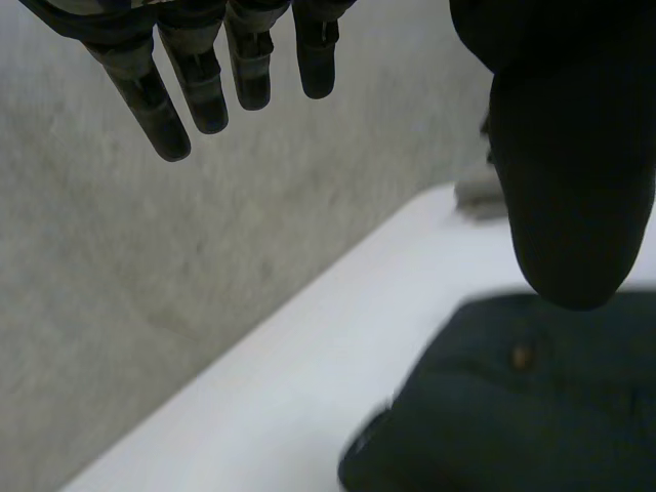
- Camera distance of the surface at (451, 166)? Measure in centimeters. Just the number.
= 102.2
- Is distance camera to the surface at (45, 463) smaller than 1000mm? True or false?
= true
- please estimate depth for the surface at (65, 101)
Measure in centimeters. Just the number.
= 53.9
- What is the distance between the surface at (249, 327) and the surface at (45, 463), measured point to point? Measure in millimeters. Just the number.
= 316
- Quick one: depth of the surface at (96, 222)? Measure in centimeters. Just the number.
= 55.4
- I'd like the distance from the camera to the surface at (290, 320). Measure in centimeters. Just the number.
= 64.1
